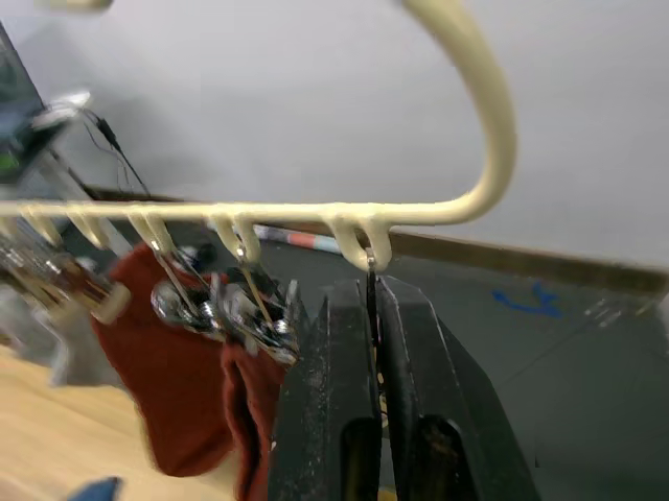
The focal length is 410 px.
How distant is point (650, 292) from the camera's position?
0.947m

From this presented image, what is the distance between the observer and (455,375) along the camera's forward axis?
0.214 ft

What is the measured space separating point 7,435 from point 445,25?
52.2 centimetres

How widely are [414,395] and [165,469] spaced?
28.7 centimetres

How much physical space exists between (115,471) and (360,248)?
358mm

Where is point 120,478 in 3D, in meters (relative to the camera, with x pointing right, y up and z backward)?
(-0.177, -0.192, -0.332)

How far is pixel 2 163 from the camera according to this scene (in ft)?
2.907

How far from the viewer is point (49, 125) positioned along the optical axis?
94.9cm

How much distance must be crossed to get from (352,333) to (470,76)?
0.051 metres

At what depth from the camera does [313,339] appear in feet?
0.244

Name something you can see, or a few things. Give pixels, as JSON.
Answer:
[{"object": "end clip", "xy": [370, 255]}]

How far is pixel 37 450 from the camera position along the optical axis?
0.375 m

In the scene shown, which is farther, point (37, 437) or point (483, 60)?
point (37, 437)

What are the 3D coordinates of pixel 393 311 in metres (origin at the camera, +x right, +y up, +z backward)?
(0.011, -0.013, -0.079)

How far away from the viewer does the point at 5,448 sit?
1.264 ft

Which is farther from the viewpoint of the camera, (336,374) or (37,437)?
(37,437)

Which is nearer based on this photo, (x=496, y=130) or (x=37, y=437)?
(x=496, y=130)

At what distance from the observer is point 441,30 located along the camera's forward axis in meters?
0.069
